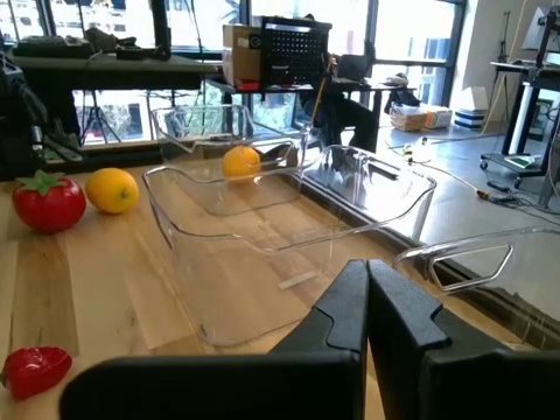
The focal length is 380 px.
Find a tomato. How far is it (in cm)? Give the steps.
Position in the image: (49, 202)
Edge pixels: (39, 230), (57, 175)
Size in pixels = sqrt((57 - 39)^2 + (230 - 175)^2) = 58 px
Physical size: about 6.5 cm
Depth = focal length * physical size / size in pixels = 380 * 6.5 / 58 = 42.6 cm
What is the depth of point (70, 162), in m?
0.63
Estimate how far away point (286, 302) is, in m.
0.36
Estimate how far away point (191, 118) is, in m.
0.74
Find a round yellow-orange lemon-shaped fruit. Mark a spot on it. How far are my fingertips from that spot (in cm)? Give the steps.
Where the fingertips would meet: at (370, 276), depth: about 10.9 cm
Round yellow-orange lemon-shaped fruit: at (111, 188), depth: about 48.0 cm
Forward = object depth - fingertip depth = 48.0 - 10.9 = 37.1 cm
Right of the fingertips: about -29.3 cm
Down from the fingertips: about -4.8 cm
Total distance = sqrt(forward^2 + right^2 + down^2) = sqrt(37.1^2 + (-29.3)^2 + (-4.8)^2) = 47.5 cm
